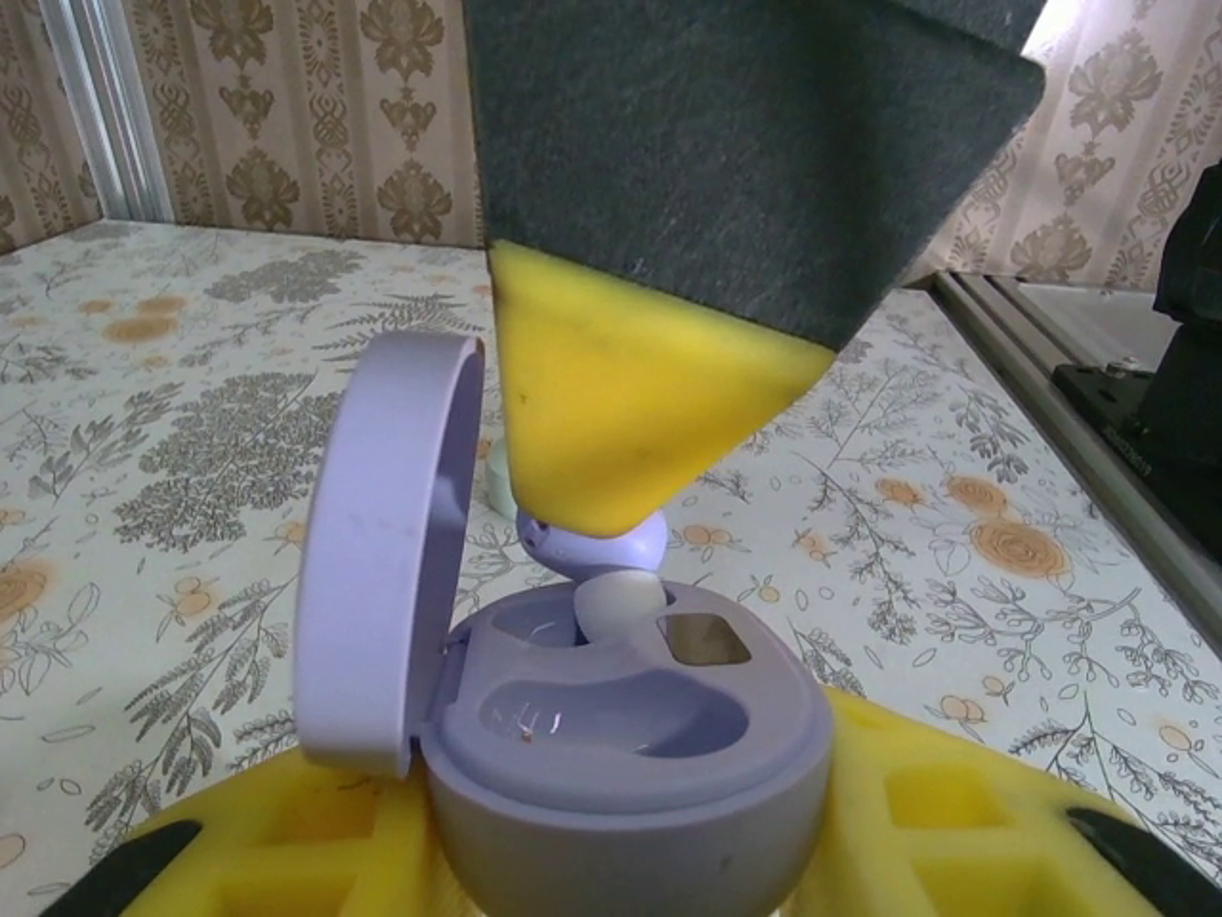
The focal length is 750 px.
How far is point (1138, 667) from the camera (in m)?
0.26
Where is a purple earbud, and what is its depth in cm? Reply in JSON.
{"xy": [596, 545], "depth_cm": 9.5}
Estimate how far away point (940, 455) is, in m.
0.38
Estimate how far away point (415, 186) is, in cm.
65.9
